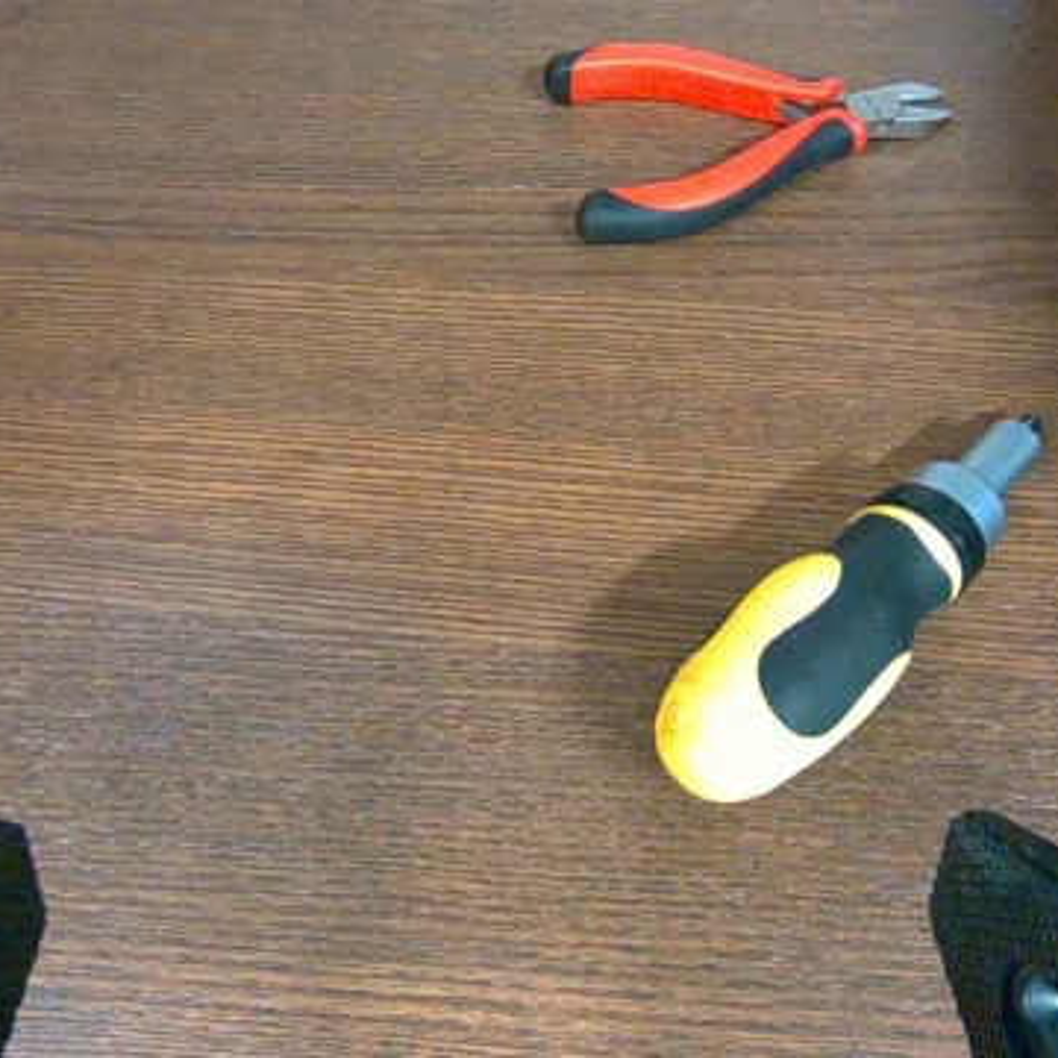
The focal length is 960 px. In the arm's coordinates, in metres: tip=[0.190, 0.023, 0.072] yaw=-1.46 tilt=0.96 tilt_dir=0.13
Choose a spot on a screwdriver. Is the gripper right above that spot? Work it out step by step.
Screwdriver: at (800, 662)
Going straight down, the gripper lands at: (503, 953)
Error right in the picture: about 0.051 m
Error up in the picture: about 0.043 m
Picture right, in the arm's axes = (cos(yaw), sin(yaw)) = (cos(-1.46), sin(-1.46)) = (0.111, -0.994)
Picture up, in the arm's axes = (-sin(yaw), cos(yaw)) = (0.994, 0.111)
Move = error right * picture right + error up * picture up = 0.051 * (0.111, -0.994) + 0.043 * (0.994, 0.111) = (0.048, -0.046) m
Goal = tip + move = (0.190, 0.023) + (0.048, -0.046) = (0.238, -0.023) m
Distance to move = sqrt(0.048^2 + (-0.046)^2) = 0.066 m
Lined up (within 0.02 m)? 0.066 >= 0.02, so no
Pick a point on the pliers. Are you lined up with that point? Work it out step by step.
Pliers: at (833, 119)
Going straight down, the gripper lands at: (503, 953)
Error right in the picture: about 0.088 m
Error up in the picture: about 0.203 m
Picture right, in the arm's axes = (cos(yaw), sin(yaw)) = (cos(-1.46), sin(-1.46)) = (0.111, -0.994)
Picture up, in the arm's axes = (-sin(yaw), cos(yaw)) = (0.994, 0.111)
Move = error right * picture right + error up * picture up = 0.088 * (0.111, -0.994) + 0.203 * (0.994, 0.111) = (0.212, -0.065) m
Goal = tip + move = (0.190, 0.023) + (0.212, -0.065) = (0.402, -0.042) m
Distance to move = sqrt(0.212^2 + (-0.065)^2) = 0.222 m
Lined up (within 0.02 m)? 0.222 >= 0.02, so no
